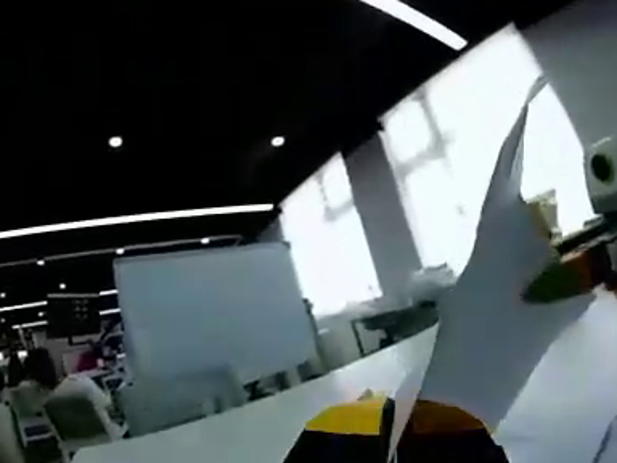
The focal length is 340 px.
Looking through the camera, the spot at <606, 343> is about 0.4 m away.
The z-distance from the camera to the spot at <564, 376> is 0.4 m.
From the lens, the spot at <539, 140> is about 1.9 m away.
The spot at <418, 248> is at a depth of 3.0 m.
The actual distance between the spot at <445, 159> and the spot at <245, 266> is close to 2.0 m.
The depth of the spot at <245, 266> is 1.5 m.
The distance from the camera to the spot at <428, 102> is 2.8 m.
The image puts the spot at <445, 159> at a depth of 2.7 m.
